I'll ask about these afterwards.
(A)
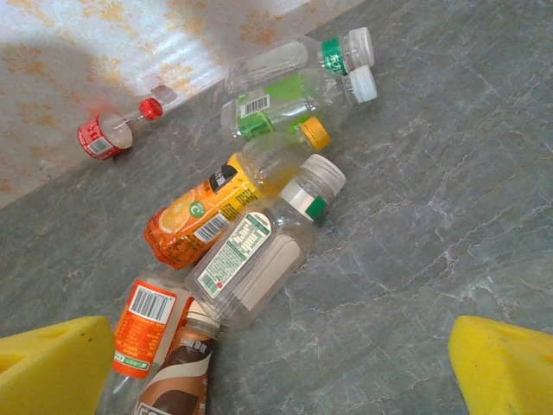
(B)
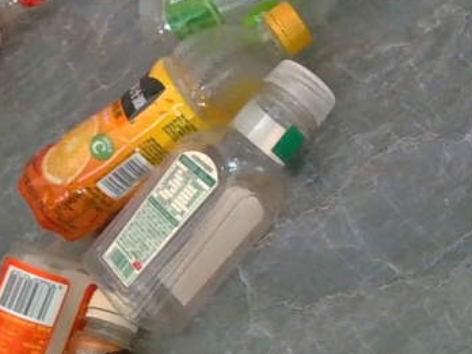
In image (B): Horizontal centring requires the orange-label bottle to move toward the right.
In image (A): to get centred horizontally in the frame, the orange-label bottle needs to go right.
